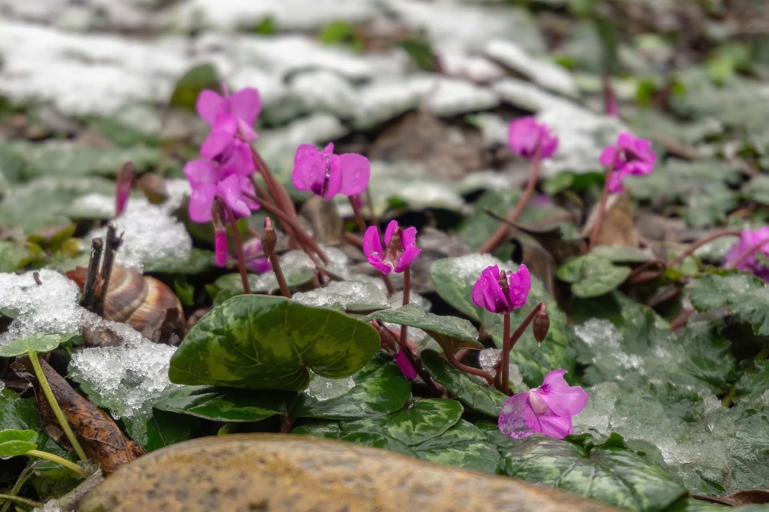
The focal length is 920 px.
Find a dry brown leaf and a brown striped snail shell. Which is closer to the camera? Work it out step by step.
Dry brown leaf: pixel (80, 419), depth ~ 22.0 cm
Brown striped snail shell: pixel (134, 299), depth ~ 24.7 cm
Comparison: 22.0 < 24.7
Answer: dry brown leaf
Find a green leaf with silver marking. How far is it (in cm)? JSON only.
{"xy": [271, 346], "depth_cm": 20.1}
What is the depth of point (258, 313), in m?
0.197
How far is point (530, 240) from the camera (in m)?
0.294
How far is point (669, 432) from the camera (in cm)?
23.0
